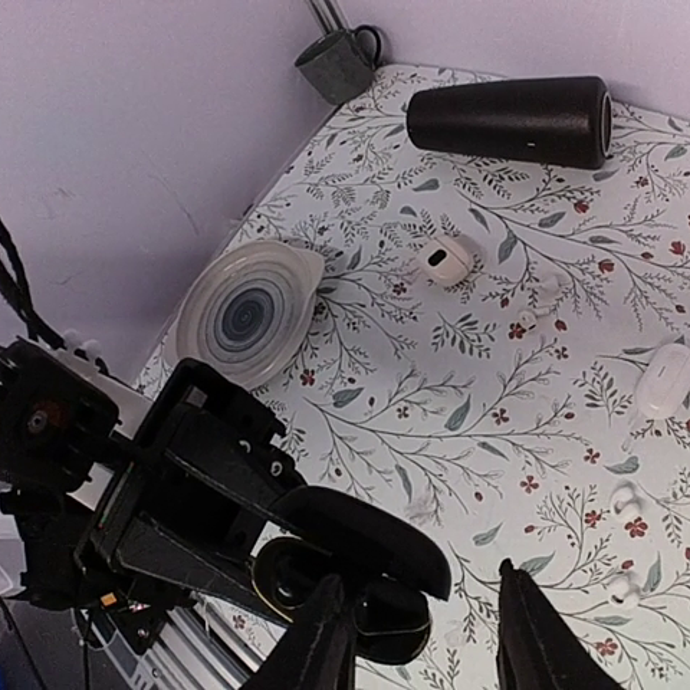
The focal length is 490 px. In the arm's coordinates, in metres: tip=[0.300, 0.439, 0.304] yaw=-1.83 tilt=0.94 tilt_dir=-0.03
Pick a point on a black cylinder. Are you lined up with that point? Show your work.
Black cylinder: pixel (538, 121)
Going straight down, the gripper lands at: (445, 589)
Offset right in the image ≈ 0.060 m
Offset up in the image ≈ 0.384 m
Image right, in the arm's axes = (cos(yaw), sin(yaw)) = (cos(-1.83), sin(-1.83)) = (-0.256, -0.967)
Image up, in the arm's axes = (-sin(yaw), cos(yaw)) = (0.967, -0.256)
Move = offset right × image right + offset up × image up = 0.060 × (-0.256, -0.967) + 0.384 × (0.967, -0.256) = (0.356, -0.156) m
New position = tip + move = (0.300, 0.439) + (0.356, -0.156) = (0.656, 0.283) m
Length of the move = √(0.356² + (-0.156)²) = 0.389 m
Lined up (within 0.02 m)? 0.389 ≥ 0.02, so no
